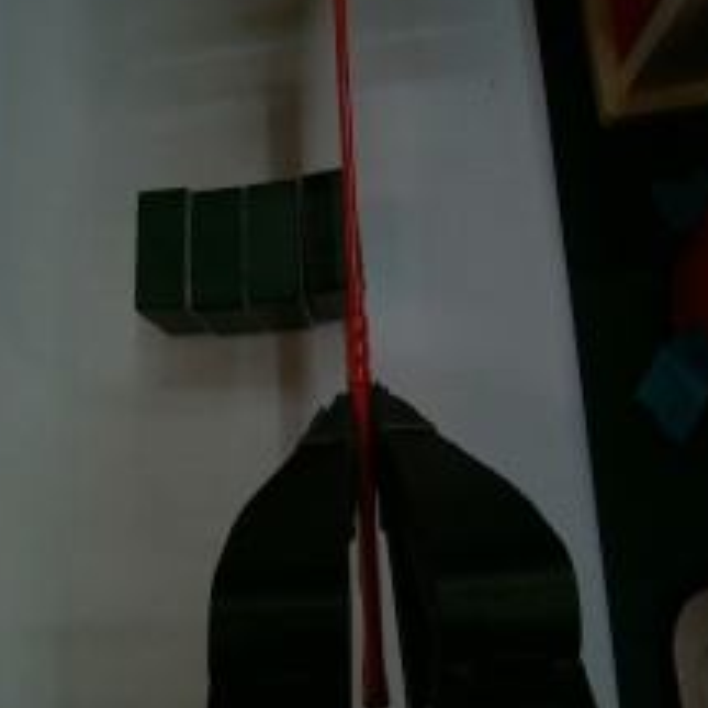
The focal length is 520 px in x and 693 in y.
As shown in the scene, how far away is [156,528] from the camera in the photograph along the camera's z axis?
222 mm

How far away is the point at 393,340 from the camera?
9.11 inches

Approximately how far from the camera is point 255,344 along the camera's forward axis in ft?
0.765

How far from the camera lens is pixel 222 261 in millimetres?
203

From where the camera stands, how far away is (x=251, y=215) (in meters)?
0.205

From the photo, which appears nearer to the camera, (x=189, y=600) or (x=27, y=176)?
(x=189, y=600)

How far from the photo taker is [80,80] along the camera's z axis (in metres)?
0.257

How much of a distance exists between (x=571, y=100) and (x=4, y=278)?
0.909 feet

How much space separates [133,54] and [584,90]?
221 millimetres

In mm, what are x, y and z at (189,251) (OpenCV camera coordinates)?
(-66, -31, 206)

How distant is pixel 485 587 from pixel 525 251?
0.606 ft

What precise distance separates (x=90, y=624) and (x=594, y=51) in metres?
0.292

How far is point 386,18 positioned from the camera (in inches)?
10.09

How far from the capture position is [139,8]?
262 millimetres

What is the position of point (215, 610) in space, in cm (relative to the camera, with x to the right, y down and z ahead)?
(-1.9, 2.7, 7.1)

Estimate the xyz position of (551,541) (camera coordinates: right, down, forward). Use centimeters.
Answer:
(2.9, 2.1, 7.5)

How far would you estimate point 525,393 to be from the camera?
0.742ft

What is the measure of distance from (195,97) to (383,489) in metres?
0.199

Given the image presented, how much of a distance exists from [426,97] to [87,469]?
0.204 meters

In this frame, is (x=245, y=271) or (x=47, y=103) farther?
(x=47, y=103)

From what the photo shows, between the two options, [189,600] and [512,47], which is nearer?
[189,600]
